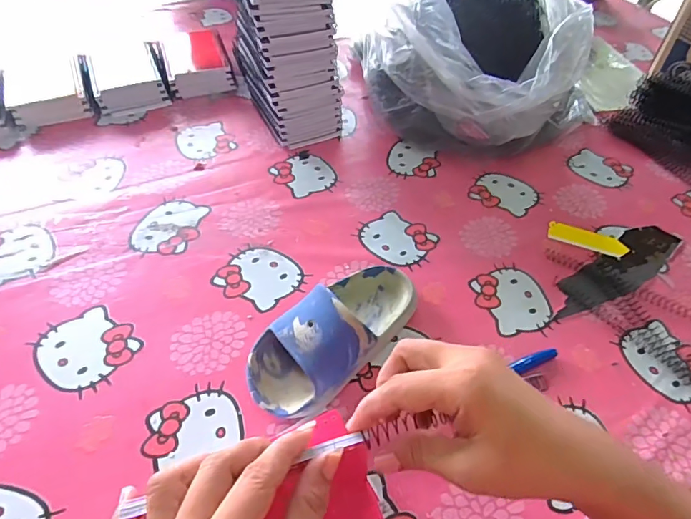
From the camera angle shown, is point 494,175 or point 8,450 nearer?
point 8,450

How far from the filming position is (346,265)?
505 mm

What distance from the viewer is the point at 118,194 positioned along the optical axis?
1.902 feet

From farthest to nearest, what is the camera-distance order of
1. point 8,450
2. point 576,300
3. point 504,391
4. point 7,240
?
point 7,240
point 576,300
point 8,450
point 504,391

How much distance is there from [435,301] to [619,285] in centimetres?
20.3

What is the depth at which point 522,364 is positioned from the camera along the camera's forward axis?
416mm

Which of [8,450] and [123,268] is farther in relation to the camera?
[123,268]

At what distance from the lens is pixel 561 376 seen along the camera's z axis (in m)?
0.419

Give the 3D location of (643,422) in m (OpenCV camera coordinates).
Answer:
(0.258, 0.140, 0.389)

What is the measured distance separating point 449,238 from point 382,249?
0.079 meters

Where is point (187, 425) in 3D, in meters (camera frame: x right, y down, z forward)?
(-0.127, 0.134, 0.403)

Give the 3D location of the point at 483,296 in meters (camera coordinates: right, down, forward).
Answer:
(0.146, 0.038, 0.477)

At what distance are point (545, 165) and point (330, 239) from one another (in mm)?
324

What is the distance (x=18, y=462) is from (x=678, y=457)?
523 millimetres

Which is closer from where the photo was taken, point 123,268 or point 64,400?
point 64,400

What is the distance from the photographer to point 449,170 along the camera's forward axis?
60.5 cm

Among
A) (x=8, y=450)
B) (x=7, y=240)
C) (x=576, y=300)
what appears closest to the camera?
(x=8, y=450)

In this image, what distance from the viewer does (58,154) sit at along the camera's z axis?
0.631 metres

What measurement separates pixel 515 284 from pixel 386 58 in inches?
13.48

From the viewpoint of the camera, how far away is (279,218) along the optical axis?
21.70 inches

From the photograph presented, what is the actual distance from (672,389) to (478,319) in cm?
18.2

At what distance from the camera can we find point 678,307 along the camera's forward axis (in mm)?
455

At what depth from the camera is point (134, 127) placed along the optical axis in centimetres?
67.8
